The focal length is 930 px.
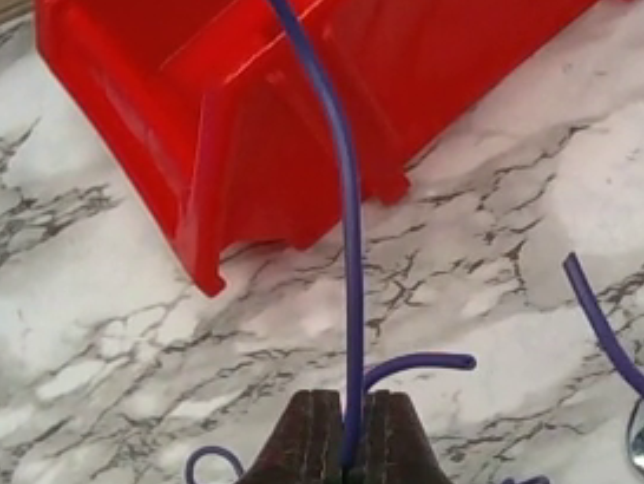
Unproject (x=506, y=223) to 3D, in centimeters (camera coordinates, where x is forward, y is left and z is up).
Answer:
(24.7, -5.0, 0.5)

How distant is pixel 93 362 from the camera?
28.5 centimetres

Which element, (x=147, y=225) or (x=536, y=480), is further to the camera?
(x=147, y=225)

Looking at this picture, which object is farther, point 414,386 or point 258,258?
point 258,258

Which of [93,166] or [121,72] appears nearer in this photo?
[121,72]

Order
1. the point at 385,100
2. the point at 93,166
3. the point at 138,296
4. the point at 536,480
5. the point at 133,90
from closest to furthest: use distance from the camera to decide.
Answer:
the point at 536,480 → the point at 385,100 → the point at 133,90 → the point at 138,296 → the point at 93,166

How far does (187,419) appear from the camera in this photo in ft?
0.86

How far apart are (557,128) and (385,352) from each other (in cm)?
7.8

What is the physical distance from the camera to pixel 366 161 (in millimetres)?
243

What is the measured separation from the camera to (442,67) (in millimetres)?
244

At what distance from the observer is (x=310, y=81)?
0.21 meters

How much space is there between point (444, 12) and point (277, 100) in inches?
1.95

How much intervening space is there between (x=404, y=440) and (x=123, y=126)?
178 millimetres

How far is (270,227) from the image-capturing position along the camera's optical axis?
251mm

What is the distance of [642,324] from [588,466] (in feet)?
0.12

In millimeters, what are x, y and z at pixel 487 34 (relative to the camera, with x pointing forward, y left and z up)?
(246, -44, 55)

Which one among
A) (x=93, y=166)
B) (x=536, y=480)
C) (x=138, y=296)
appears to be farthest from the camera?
(x=93, y=166)

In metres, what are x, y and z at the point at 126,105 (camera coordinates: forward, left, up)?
(0.266, 0.054, 0.038)

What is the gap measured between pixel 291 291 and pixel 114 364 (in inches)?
2.35

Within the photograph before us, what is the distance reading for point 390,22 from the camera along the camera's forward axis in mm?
217

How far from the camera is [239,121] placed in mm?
209

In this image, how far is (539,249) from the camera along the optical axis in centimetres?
24.0
